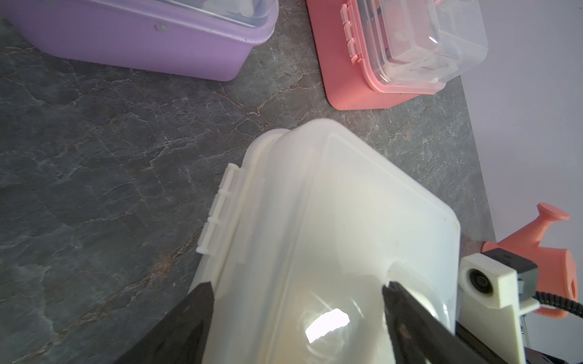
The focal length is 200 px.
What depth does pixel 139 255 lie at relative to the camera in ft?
0.492

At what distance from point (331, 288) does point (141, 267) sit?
143 mm

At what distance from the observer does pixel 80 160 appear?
0.140m

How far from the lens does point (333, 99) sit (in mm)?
256

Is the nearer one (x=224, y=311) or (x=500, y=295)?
(x=224, y=311)

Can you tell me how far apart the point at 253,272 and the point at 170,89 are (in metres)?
0.166

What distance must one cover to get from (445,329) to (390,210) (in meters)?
0.059

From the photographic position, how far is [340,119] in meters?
0.274

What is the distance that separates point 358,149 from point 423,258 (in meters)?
0.081

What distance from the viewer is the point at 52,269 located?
12.7 centimetres

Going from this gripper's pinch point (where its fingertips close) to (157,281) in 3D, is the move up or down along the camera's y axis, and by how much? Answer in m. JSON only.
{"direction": "down", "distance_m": 0.022}

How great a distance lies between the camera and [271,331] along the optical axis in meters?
0.075

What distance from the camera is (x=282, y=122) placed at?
0.743 feet

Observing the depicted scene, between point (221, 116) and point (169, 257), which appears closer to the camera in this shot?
point (169, 257)

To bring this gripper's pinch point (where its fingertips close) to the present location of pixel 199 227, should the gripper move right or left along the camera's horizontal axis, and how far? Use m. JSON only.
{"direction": "left", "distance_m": 0.080}

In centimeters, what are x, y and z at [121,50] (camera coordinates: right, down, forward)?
(-11.6, -8.1, 13.7)

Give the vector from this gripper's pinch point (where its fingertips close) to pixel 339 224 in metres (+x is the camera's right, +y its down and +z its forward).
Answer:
(0.021, -0.031, 0.001)

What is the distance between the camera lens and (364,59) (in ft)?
0.657

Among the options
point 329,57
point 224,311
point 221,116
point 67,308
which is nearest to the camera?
point 224,311

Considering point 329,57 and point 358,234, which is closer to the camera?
point 358,234

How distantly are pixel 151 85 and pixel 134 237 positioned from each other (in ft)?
0.371

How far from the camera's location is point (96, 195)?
14.2cm

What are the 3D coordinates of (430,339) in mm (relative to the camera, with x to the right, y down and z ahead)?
(43, 47, 64)

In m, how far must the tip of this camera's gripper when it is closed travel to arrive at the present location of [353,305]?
0.028

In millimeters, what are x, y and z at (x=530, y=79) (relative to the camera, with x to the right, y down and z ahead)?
(529, -209, 457)

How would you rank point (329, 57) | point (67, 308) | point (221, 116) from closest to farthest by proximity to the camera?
point (67, 308) → point (221, 116) → point (329, 57)

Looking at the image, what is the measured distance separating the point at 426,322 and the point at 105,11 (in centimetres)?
19.8
